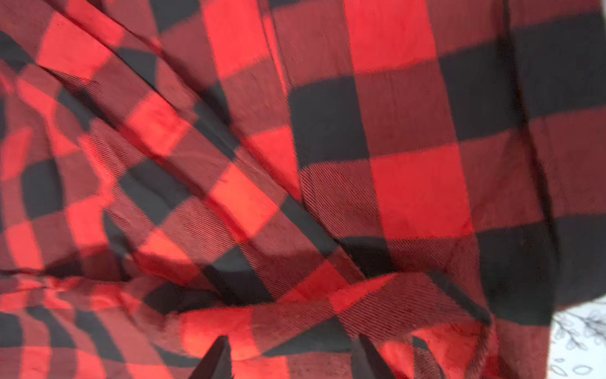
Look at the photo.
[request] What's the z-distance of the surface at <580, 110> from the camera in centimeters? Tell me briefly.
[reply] Its depth is about 11.7 cm.
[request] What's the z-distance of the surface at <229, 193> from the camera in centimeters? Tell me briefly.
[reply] Its depth is about 17.0 cm.
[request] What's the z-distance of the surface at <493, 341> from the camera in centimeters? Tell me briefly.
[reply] Its depth is about 12.8 cm.
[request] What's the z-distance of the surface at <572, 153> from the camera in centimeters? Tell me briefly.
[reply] Its depth is about 11.6 cm.
